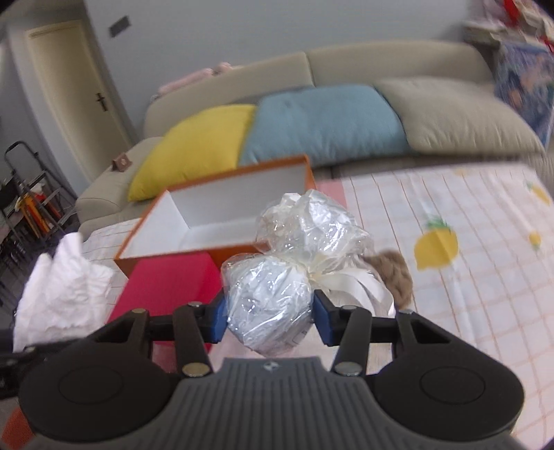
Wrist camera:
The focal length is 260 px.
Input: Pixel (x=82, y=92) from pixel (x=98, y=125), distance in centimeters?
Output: ~44 centimetres
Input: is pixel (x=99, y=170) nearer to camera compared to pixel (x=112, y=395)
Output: No
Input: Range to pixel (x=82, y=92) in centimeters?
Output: ~186 centimetres
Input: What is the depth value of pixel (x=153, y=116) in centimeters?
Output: ~123 centimetres
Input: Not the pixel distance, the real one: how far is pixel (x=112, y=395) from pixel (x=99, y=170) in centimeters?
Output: ~286 centimetres
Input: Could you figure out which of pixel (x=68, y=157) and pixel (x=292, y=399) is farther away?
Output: Pixel (x=68, y=157)
